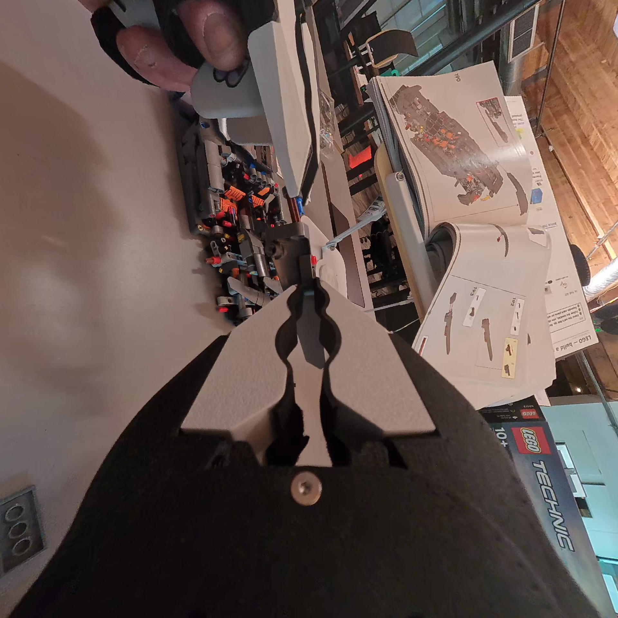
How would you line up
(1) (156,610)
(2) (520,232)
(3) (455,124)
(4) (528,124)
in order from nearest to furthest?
(1) (156,610)
(2) (520,232)
(3) (455,124)
(4) (528,124)

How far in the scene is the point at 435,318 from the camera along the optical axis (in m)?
0.33

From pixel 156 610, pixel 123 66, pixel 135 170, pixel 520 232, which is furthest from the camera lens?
pixel 520 232

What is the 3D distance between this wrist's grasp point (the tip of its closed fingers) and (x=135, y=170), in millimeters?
201

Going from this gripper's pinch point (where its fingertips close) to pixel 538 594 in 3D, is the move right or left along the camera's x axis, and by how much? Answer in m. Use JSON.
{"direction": "right", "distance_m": 0.033}

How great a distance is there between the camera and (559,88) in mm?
4690

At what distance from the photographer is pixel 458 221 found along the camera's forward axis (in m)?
0.36

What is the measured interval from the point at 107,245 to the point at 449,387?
235mm

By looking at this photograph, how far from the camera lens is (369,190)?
12.411 feet

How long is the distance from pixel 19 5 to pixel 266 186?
21.1 centimetres

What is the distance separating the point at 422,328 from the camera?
0.32 m

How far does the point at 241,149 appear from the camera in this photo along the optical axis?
277mm

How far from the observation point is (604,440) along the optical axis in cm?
489.2

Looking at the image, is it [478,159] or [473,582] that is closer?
[473,582]

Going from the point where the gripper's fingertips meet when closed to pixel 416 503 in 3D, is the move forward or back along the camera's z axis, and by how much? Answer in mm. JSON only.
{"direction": "back", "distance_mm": 105}

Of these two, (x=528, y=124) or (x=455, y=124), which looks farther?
(x=528, y=124)

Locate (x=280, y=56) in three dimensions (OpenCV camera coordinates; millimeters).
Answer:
(-12, -107, 110)

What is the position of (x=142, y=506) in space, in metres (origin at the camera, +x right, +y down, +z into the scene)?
(-0.030, 0.036, 0.047)

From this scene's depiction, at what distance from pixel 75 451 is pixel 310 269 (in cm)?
17.2

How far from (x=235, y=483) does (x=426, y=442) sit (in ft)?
0.14

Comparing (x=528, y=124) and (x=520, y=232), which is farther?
(x=528, y=124)

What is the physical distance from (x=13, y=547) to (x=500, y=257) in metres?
0.47

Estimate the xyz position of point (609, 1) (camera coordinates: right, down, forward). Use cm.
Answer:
(371.0, -379.4, 319.8)

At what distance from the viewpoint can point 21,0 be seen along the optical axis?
7.41 inches

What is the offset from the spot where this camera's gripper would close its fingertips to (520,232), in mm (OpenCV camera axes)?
(284, -88, 196)

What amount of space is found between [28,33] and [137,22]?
0.418 ft

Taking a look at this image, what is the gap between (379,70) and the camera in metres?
2.70
